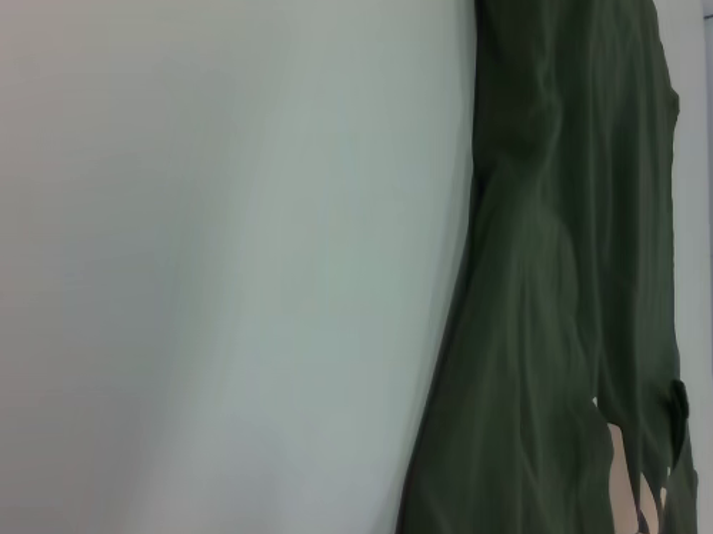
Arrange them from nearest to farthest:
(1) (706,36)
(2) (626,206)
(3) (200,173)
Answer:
(3) (200,173) → (2) (626,206) → (1) (706,36)

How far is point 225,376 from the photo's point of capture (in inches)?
6.42

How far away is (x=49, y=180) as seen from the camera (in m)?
0.130

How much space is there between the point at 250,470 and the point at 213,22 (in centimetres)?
8.8

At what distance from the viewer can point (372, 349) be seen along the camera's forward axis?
221 millimetres

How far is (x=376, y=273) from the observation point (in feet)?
0.745

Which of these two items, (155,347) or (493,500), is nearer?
(155,347)

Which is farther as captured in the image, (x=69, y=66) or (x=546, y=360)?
(x=546, y=360)

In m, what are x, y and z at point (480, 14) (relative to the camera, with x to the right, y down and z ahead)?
(0.046, -0.093, 0.328)

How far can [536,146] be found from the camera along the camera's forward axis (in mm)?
308

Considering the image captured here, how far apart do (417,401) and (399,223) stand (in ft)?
0.165

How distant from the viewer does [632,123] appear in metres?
0.569

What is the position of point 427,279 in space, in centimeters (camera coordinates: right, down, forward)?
(2.1, 0.4, 25.9)

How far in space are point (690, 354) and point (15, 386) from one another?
785 mm

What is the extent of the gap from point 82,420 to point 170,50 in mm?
69

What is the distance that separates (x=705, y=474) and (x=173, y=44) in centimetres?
80.3

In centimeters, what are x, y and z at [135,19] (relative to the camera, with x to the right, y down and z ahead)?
(-3.8, -4.3, 15.1)

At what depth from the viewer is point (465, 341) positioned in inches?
10.47

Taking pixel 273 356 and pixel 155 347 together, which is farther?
pixel 273 356

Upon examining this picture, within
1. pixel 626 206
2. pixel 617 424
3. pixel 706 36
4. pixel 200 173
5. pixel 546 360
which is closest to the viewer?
pixel 200 173

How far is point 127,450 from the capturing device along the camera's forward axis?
0.138m

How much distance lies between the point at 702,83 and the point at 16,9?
1.181m

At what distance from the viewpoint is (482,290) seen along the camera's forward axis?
276mm
